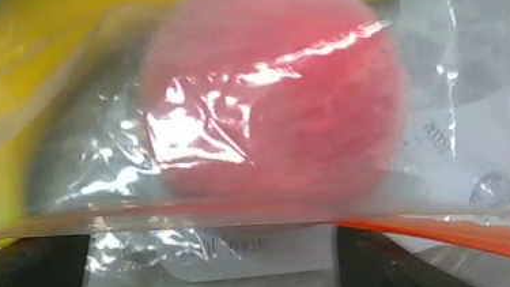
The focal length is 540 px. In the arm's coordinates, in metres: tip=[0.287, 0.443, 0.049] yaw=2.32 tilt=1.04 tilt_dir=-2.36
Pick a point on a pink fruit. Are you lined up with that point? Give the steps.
Pink fruit: pixel (275, 79)
Where the gripper would land, going straight down: (219, 230)
Error right in the picture ≈ 0.018 m
Error up in the picture ≈ 0.037 m
Picture right, in the arm's axes = (cos(yaw), sin(yaw)) = (cos(2.32), sin(2.32)) = (-0.681, 0.732)
Picture up, in the arm's axes = (-sin(yaw), cos(yaw)) = (-0.732, -0.681)
Move = error right * picture right + error up * picture up = 0.018 * (-0.681, 0.732) + 0.037 * (-0.732, -0.681) = (-0.039, -0.012) m
Goal = tip + move = (0.287, 0.443) + (-0.039, -0.012) = (0.248, 0.431) m
Distance to move = sqrt((-0.039)^2 + (-0.012)^2) = 0.041 m
Lined up (within 0.02 m)? 0.041 >= 0.02, so no
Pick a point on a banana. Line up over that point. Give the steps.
Banana: pixel (38, 40)
Where the gripper would land, going straight down: (219, 230)
Error right in the picture ≈ -0.054 m
Error up in the picture ≈ 0.057 m
Picture right, in the arm's axes = (cos(yaw), sin(yaw)) = (cos(2.32), sin(2.32)) = (-0.681, 0.732)
Picture up, in the arm's axes = (-sin(yaw), cos(yaw)) = (-0.732, -0.681)
Move = error right * picture right + error up * picture up = -0.054 * (-0.681, 0.732) + 0.057 * (-0.732, -0.681) = (-0.005, -0.078) m
Goal = tip + move = (0.287, 0.443) + (-0.005, -0.078) = (0.282, 0.365) m
Distance to move = sqrt((-0.005)^2 + (-0.078)^2) = 0.078 m
Lined up before the move (within 0.02 m)? 0.078 >= 0.02, so no
